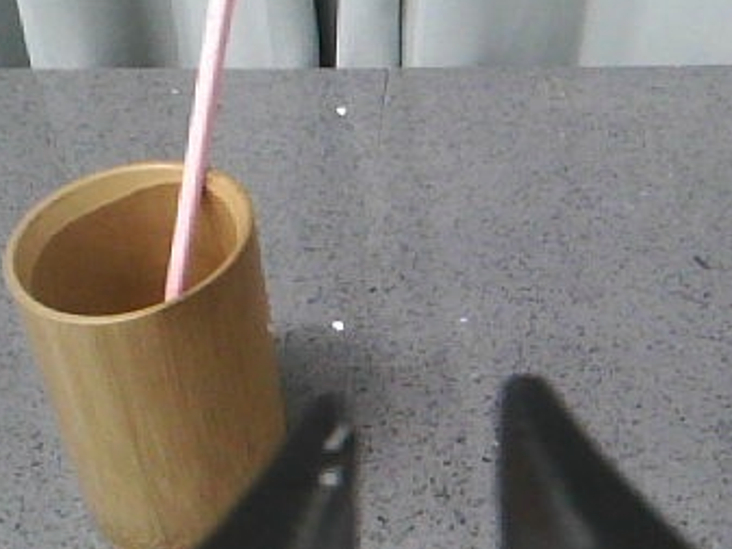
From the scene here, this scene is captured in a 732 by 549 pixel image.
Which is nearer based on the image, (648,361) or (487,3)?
(648,361)

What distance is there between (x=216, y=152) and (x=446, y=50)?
16.5cm

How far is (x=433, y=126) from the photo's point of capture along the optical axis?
2.047 feet

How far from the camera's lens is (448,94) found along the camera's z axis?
649mm

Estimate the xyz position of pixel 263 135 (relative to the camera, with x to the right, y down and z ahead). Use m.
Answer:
(-0.060, -0.082, 0.626)

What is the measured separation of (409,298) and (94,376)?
20.5cm

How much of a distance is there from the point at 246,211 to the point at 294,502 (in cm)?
26.0

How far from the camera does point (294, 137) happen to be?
622 millimetres

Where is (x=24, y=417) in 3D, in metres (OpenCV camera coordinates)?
(-0.145, 0.060, 0.474)

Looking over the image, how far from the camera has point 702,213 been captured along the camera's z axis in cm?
55.1

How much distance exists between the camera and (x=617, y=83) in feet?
2.12

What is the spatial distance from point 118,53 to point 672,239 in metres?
0.39

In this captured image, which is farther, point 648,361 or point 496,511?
point 648,361

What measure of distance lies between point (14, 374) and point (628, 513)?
17.43 inches

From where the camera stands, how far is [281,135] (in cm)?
62.5

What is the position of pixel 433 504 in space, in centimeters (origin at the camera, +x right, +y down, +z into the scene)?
(2.7, 8.9, 42.7)

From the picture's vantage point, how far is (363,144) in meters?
0.61

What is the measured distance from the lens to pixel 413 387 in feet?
1.55

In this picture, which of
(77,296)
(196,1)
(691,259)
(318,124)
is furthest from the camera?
(196,1)

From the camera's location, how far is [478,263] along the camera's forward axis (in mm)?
532

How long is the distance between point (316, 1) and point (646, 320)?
31.1cm

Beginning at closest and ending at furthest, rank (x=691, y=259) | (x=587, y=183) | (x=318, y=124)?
(x=691, y=259) < (x=587, y=183) < (x=318, y=124)
